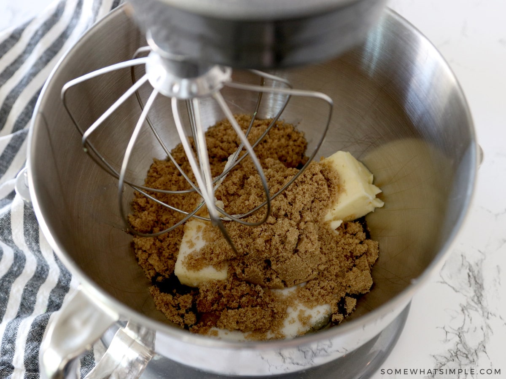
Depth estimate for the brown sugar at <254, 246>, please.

I'd say 36.3 centimeters.

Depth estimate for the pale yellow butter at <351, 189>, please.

I'd say 37.4 centimeters.

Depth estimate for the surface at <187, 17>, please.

I'd say 23.1 centimeters.

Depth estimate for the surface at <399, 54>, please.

I'd say 35.4 centimeters.

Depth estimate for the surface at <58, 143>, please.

I'd say 33.1 centimeters.

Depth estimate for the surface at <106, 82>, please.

I'd say 35.9 centimeters.

